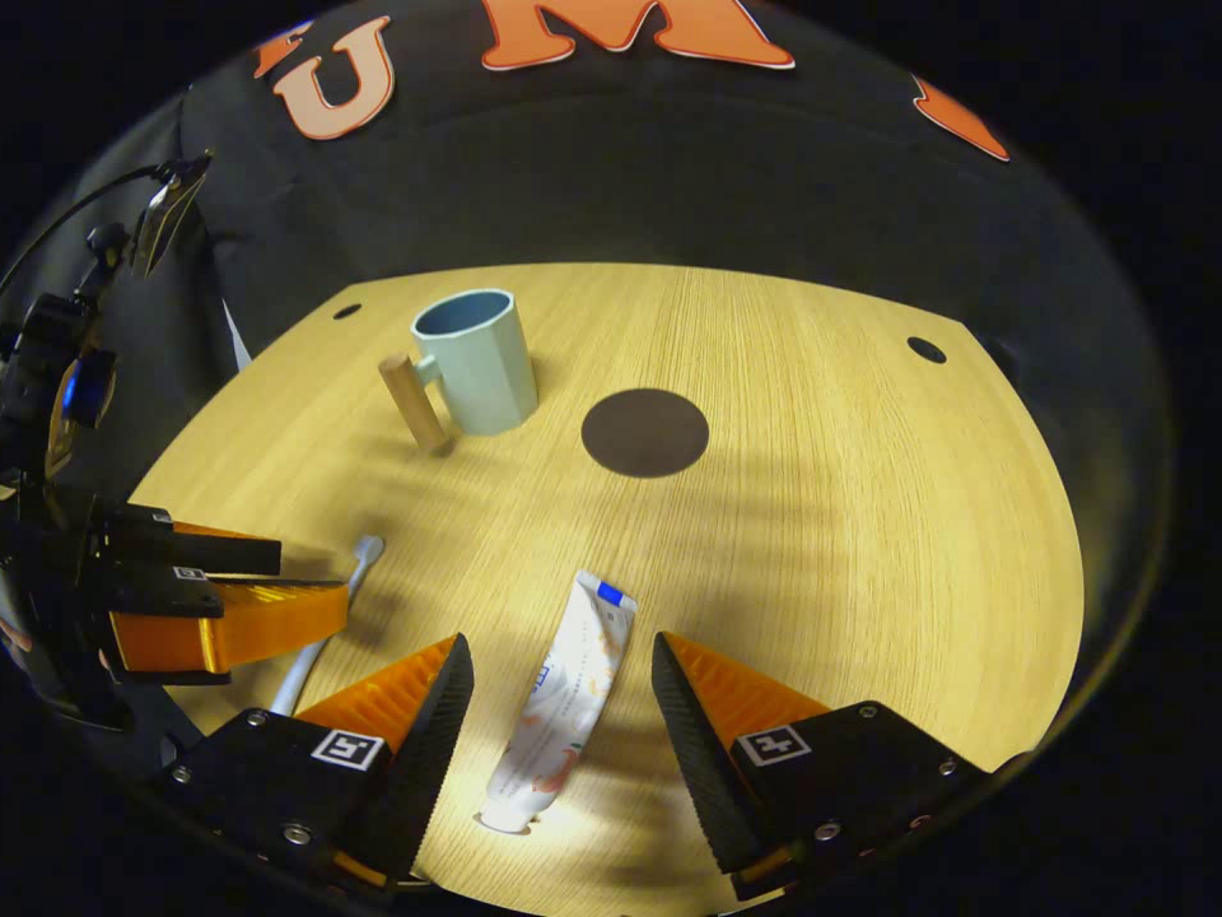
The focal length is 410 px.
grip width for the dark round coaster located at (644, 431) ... 9.7 cm
